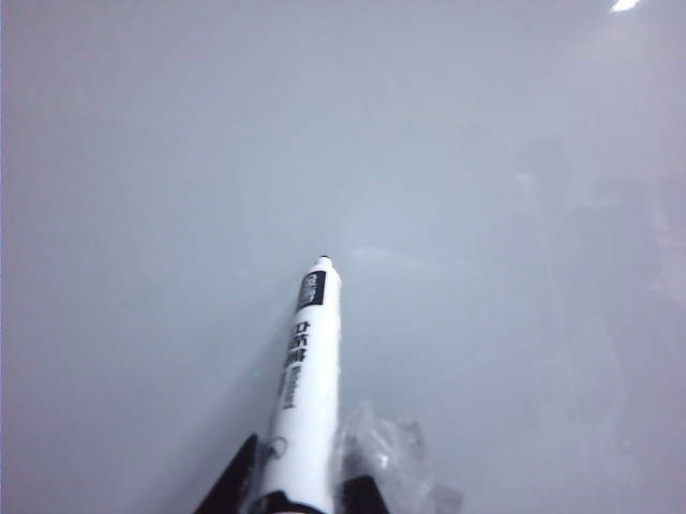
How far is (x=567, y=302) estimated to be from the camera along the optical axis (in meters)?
0.20

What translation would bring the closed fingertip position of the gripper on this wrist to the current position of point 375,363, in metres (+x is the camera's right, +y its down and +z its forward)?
(0.020, 0.009, 0.111)

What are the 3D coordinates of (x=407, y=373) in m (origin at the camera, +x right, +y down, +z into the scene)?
(0.025, 0.050, 0.206)

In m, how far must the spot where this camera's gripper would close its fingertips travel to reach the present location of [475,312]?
0.12

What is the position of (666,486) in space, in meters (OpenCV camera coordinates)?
(0.122, 0.089, 0.187)

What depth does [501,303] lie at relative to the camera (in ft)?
0.65

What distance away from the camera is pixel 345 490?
8.1 cm

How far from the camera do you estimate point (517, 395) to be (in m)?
0.20

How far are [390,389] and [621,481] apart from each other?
0.10 m

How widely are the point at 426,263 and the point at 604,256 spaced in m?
0.07

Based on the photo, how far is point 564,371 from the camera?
0.638 feet

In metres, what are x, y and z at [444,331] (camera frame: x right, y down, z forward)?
(0.040, 0.032, 0.203)

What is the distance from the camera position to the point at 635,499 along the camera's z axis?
189 millimetres

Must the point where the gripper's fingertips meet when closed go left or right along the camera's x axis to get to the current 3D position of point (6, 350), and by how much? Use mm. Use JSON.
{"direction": "left", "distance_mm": 143}

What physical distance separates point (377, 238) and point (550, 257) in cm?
7.0

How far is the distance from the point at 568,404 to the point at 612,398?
0.054 feet

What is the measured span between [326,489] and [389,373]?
127mm

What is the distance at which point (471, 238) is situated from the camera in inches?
7.95

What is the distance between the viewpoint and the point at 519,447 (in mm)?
198

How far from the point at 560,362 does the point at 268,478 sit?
0.15m

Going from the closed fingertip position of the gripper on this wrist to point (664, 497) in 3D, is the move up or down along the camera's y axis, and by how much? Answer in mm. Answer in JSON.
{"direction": "down", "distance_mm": 56}

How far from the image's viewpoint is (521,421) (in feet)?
0.65
